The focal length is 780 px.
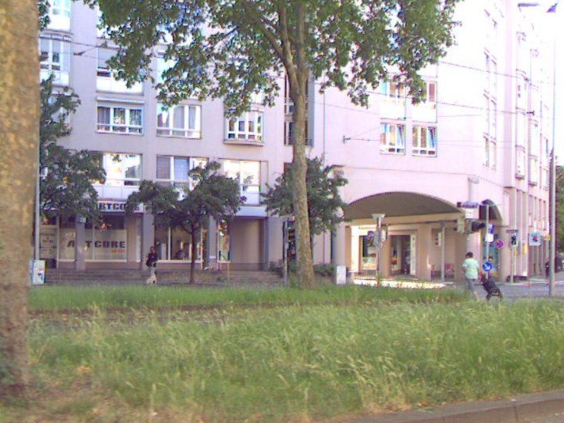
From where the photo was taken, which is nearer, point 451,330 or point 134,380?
point 134,380

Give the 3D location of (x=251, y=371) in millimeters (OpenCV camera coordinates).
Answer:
(-299, 1455, 7469)

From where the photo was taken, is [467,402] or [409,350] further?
[409,350]

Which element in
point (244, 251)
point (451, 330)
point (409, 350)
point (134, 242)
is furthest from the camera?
point (244, 251)

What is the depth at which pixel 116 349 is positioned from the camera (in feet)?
26.8

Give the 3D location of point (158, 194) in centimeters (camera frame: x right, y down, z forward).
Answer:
(-557, -76, 3531)

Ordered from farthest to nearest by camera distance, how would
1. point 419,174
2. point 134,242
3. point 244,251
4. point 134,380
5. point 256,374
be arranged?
1. point 419,174
2. point 244,251
3. point 134,242
4. point 256,374
5. point 134,380

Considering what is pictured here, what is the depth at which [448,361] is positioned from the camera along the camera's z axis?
8.29m

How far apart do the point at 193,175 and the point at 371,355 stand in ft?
94.6

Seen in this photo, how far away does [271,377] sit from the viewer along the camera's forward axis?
7.45 m

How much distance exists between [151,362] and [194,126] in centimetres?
3546

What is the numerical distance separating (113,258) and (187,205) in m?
8.91

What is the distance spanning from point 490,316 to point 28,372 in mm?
7083

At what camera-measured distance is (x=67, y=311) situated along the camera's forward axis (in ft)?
52.7

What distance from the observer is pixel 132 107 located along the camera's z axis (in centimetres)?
4067

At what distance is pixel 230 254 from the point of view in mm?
45845

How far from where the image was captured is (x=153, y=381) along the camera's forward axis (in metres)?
6.60

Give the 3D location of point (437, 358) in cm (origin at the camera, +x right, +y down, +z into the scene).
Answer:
(151, 144, 842)

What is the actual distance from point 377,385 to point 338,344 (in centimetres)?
138

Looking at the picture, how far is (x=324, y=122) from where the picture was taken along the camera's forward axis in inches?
1841

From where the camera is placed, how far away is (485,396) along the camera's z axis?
778cm

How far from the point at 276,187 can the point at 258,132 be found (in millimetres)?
4995

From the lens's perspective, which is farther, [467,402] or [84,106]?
[84,106]
